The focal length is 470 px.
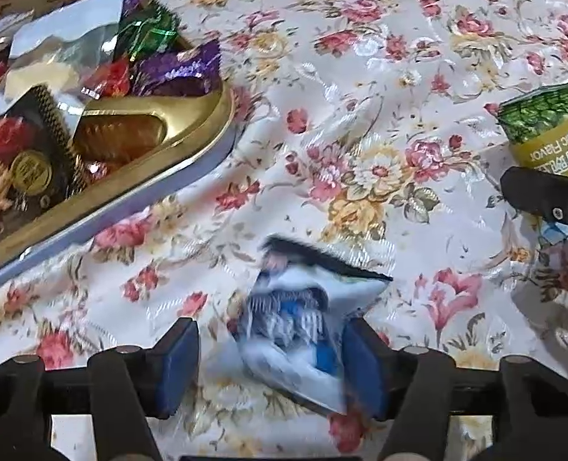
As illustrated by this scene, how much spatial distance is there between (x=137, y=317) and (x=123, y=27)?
5.92 inches

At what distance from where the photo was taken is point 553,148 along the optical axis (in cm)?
17.3

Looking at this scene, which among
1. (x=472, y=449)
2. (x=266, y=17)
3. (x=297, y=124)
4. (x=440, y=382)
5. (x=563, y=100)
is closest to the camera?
(x=440, y=382)

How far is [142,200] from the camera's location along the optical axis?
0.635 ft

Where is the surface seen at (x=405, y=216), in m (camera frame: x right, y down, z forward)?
(0.053, -0.006, 0.198)

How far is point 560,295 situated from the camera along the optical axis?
167 millimetres

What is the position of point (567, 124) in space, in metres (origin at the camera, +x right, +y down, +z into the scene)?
(0.123, -0.045, 0.171)

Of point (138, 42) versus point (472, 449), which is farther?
point (138, 42)

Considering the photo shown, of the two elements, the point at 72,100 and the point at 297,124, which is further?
the point at 297,124

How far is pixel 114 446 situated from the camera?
6.4 centimetres

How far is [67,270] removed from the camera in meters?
0.19

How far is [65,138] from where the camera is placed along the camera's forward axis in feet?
0.64

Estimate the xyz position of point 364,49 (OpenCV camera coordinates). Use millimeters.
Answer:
(47, -106, 255)

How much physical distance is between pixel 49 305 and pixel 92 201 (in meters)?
0.05

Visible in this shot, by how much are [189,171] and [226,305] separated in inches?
2.37

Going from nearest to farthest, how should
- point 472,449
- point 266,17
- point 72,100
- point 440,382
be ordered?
point 440,382
point 472,449
point 72,100
point 266,17

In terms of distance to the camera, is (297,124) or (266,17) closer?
(297,124)

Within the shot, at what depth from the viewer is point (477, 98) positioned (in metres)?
0.23

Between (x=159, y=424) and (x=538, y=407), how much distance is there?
13.2 centimetres

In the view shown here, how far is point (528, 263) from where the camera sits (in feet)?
0.58

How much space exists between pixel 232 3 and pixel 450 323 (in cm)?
27.7

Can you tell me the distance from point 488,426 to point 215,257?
0.416 ft

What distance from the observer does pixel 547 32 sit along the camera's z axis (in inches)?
10.10
